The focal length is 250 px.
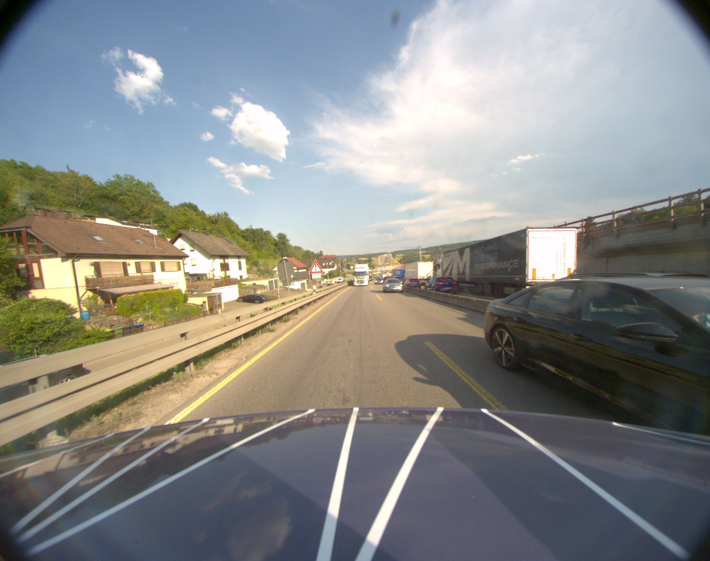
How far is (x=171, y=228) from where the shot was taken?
79.2 metres

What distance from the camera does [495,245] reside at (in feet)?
53.5

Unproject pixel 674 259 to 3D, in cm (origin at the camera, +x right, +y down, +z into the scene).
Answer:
(1722, -128, 1349)

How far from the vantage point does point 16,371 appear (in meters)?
10.8

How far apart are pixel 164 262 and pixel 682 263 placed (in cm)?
4408

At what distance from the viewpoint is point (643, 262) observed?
15.0 m

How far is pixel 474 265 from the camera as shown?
19.3 metres

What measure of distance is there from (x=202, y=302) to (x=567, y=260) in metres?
34.4

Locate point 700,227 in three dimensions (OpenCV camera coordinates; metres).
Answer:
(15.93, -2.57, 11.53)

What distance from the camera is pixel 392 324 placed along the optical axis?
876cm

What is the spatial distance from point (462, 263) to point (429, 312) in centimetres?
1224

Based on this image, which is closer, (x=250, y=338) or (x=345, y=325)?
(x=250, y=338)

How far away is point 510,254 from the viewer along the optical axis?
14.6 metres

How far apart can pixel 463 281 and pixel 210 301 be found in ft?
94.8

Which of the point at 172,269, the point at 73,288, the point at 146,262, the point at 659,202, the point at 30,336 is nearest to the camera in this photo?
the point at 659,202

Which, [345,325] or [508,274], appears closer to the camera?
[345,325]

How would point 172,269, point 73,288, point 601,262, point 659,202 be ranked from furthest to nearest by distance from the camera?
point 172,269 → point 73,288 → point 601,262 → point 659,202

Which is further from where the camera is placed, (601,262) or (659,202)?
(601,262)

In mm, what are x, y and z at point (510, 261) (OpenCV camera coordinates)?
(9032, -1289, 14571)

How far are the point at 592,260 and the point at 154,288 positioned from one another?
128 feet

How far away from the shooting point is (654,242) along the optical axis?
13549 mm

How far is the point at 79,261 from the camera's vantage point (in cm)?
2192

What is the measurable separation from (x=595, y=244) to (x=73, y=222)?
45.6m
